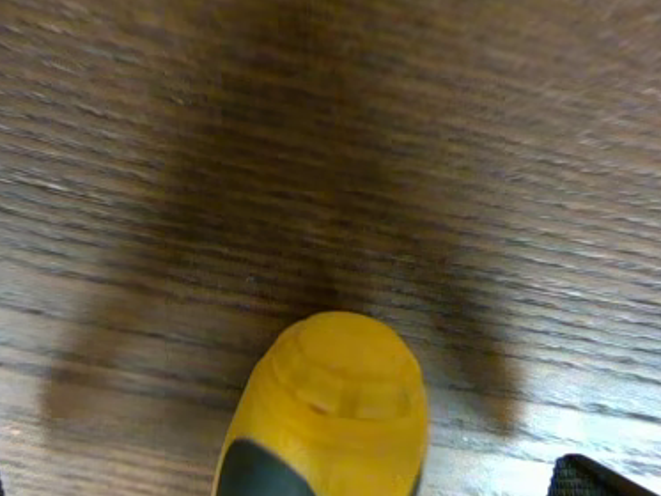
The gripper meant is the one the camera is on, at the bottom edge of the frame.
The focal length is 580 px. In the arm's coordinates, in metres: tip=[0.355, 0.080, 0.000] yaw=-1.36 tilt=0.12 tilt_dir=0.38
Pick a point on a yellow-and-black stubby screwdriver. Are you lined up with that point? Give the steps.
Yellow-and-black stubby screwdriver: pixel (326, 434)
Where the gripper would land: (274, 488)
Gap right in the picture: about 0.007 m
Gap up in the picture: about 0.022 m
Picture right, in the arm's axes = (cos(yaw), sin(yaw)) = (cos(-1.36), sin(-1.36)) = (0.209, -0.978)
Picture up, in the arm's axes = (-sin(yaw), cos(yaw)) = (0.978, 0.209)
Move = gap right * picture right + gap up * picture up = 0.007 * (0.209, -0.978) + 0.022 * (0.978, 0.209) = (0.023, -0.002) m
Target = tip + move = (0.355, 0.080) + (0.023, -0.002) = (0.378, 0.078) m
Length of the move = sqrt(0.023^2 + (-0.002)^2) = 0.023 m
Lined up (within 0.02 m)? 0.023 >= 0.02, so no
